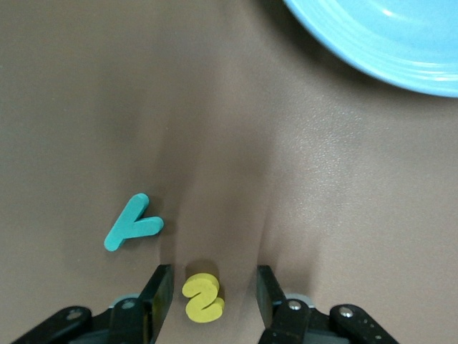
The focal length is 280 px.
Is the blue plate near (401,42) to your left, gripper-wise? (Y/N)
N
